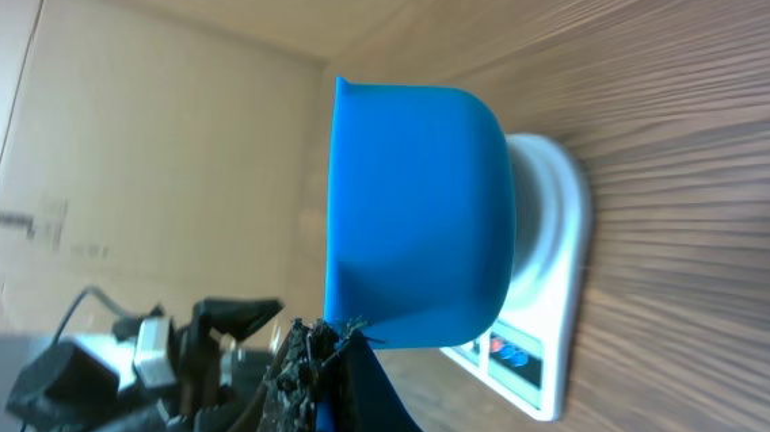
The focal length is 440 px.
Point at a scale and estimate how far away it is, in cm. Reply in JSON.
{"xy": [518, 355], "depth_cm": 35.1}
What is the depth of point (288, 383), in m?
0.067
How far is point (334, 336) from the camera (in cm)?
8.6
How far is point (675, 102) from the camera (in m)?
0.286
